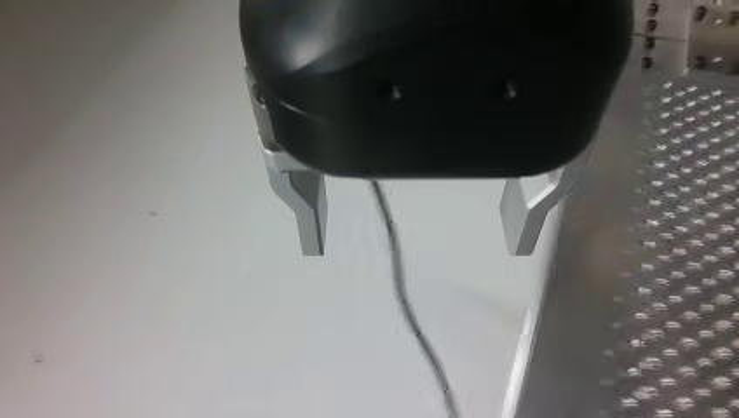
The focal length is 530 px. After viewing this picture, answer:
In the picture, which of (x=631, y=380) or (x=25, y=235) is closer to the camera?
(x=631, y=380)

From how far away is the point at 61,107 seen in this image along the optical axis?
1.417 metres

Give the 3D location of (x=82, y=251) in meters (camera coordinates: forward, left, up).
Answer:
(1.140, 0.627, -0.056)

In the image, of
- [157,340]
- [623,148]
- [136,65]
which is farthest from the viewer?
[136,65]

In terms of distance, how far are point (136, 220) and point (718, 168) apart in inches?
43.05

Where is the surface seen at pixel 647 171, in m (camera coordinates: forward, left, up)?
(0.422, -0.216, 0.043)

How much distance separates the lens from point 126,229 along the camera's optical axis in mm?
1163

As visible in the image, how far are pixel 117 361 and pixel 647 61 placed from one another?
0.966m

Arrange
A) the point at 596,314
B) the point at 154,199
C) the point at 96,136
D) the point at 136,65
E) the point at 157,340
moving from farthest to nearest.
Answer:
the point at 136,65, the point at 96,136, the point at 154,199, the point at 157,340, the point at 596,314

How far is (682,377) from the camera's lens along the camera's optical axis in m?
0.324

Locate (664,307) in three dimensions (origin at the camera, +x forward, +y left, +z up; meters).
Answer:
(0.353, -0.192, -0.054)

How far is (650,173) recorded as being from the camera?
1.377ft

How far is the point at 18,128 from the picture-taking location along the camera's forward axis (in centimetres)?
137.7

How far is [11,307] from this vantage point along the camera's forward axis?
1.073 meters

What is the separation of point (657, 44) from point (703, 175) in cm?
15.4

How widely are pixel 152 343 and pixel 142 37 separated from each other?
983mm

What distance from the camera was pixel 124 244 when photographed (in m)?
1.137

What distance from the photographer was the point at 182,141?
1.281 metres

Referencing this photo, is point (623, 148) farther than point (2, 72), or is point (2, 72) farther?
point (2, 72)

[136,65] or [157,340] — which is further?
[136,65]

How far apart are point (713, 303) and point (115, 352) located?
0.974 meters

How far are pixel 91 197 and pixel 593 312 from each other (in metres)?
1.191

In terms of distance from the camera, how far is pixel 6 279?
1.113 meters
